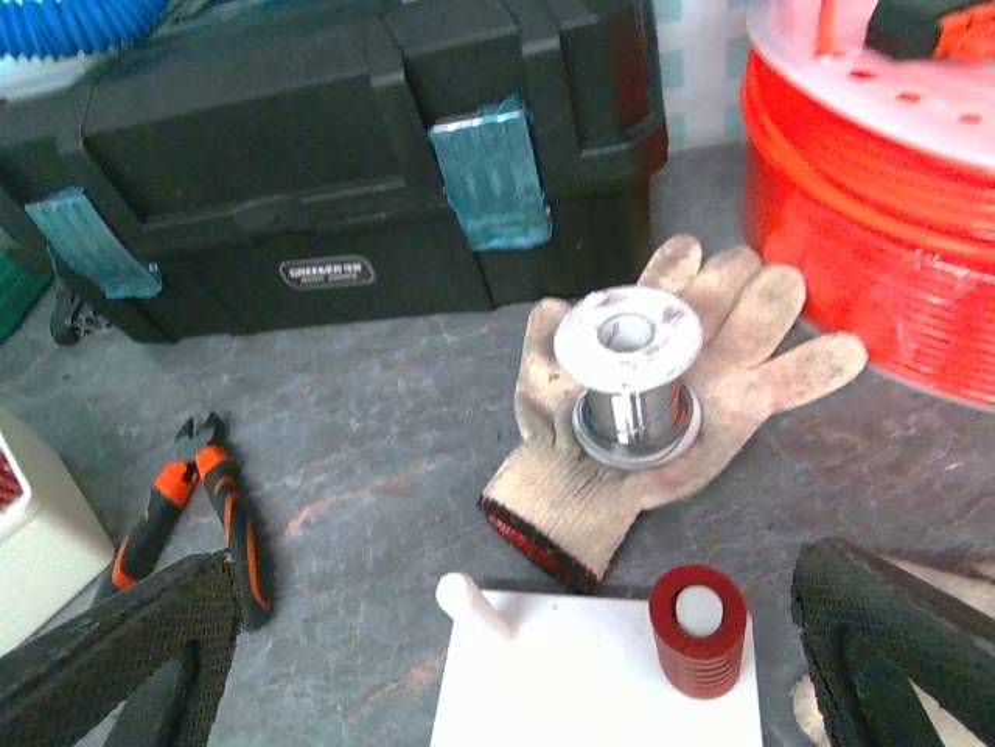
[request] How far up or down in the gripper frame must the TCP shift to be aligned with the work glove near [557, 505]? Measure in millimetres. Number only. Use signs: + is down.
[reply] 108
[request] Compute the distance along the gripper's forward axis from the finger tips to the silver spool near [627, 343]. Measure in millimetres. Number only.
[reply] 173
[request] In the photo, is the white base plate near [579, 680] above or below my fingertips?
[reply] Below
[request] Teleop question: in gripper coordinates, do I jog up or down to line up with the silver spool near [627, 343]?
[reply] down
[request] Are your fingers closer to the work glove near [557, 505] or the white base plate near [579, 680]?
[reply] white base plate
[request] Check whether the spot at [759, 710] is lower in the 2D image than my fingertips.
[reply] Yes
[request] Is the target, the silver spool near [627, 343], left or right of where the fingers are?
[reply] right
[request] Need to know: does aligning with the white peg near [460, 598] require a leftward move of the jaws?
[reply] Yes
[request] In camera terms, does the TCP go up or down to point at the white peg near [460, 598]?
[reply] down
